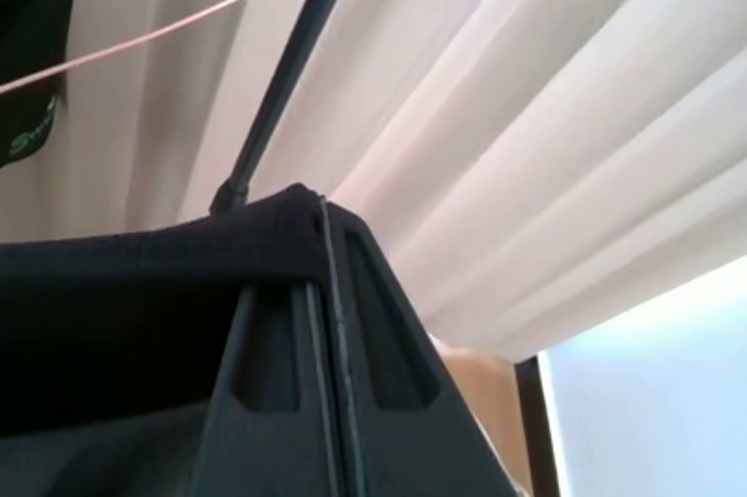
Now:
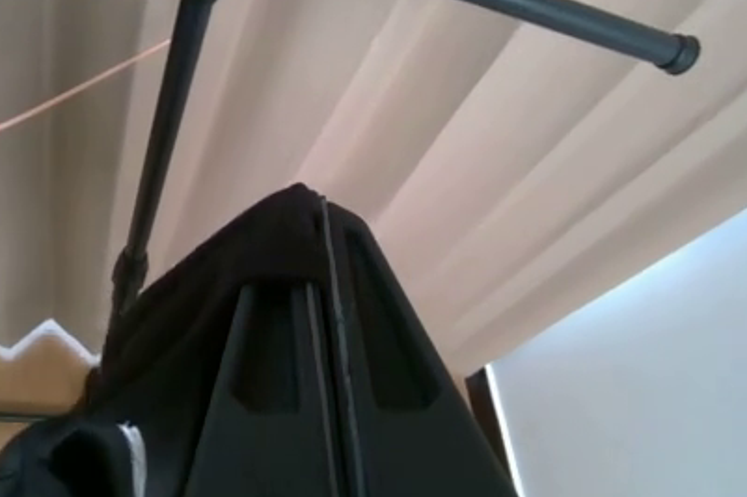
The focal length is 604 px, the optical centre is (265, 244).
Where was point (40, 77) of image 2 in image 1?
[145, 18]
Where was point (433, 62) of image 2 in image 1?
[539, 26]
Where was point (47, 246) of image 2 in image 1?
[124, 192]
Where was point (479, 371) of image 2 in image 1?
[531, 358]
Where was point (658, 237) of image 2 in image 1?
[743, 232]
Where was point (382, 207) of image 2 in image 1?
[463, 176]
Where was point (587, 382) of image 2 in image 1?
[648, 377]
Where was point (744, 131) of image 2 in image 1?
out of view
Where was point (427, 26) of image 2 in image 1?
out of view
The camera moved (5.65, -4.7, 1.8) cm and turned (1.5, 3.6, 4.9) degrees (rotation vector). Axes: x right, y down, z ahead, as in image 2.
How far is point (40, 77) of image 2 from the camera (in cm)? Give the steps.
Match in image 1: (145, 18)
Lens distortion: small
With the camera's turn undone = (145, 18) rotated by (-1.5, -3.6, -4.9) degrees = (88, 45)
Disparity in x = 88 - 40 = 48 px
Pixels from centre = 88 - 265 = -177 px
Depth = (focal length * move right - pixels from centre * move ahead) / disparity = (604 * 5.65 - (-177) * 1.8) / 48 = (3412.6 - (-318.6)) / 48 = 3731.2 / 48 = 77.7 cm
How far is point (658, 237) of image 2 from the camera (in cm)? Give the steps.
Match in image 1: (743, 232)
Lens distortion: too large to triangulate
Estimated depth: about 103.5 cm
